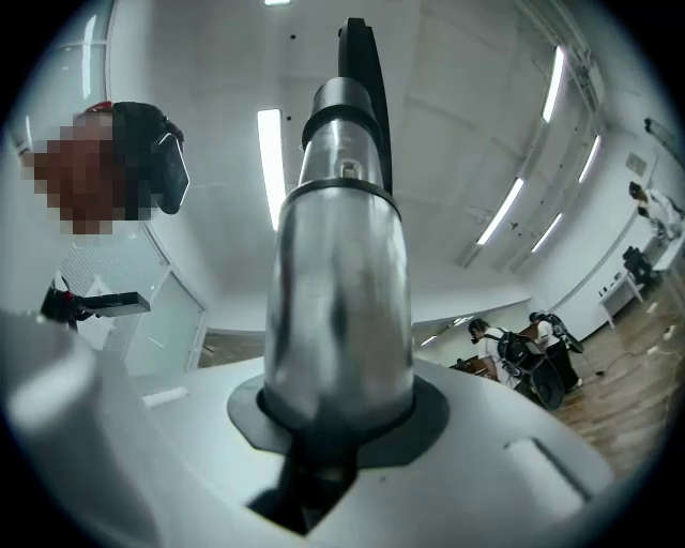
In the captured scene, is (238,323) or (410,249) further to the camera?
(410,249)

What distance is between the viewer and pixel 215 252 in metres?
2.09

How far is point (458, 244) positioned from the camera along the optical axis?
10.947 ft

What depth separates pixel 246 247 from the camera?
2587 millimetres

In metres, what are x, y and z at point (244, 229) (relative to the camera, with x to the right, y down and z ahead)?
(-1.585, -0.657, 2.344)

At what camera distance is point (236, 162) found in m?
1.60

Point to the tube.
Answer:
[336, 277]

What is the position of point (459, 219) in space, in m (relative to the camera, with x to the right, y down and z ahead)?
(2.455, -1.036, 2.809)

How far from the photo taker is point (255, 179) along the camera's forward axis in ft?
5.93

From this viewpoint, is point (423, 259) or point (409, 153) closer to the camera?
point (409, 153)

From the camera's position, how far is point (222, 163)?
1.55 metres

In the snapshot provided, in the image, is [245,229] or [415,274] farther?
[415,274]

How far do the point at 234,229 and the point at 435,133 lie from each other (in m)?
3.35

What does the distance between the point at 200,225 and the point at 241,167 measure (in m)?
0.93

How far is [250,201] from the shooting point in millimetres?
2033

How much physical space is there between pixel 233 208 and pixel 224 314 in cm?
159.2

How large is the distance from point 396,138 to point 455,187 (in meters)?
1.42

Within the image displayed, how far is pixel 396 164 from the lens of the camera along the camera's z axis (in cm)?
201.7
